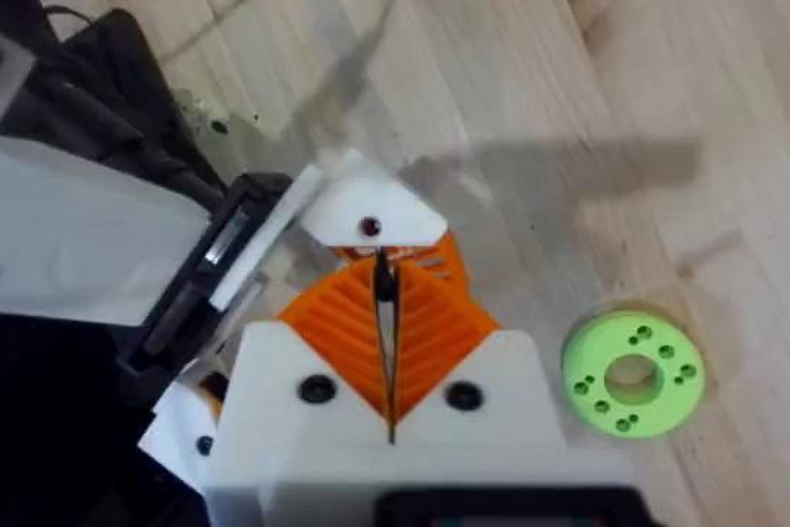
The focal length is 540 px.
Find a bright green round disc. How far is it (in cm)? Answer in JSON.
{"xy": [635, 400], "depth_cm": 36.8}
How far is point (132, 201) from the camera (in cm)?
19.1
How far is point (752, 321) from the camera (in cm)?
35.8
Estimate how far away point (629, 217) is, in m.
0.364
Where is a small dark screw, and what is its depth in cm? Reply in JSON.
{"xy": [316, 388], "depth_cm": 14.6}
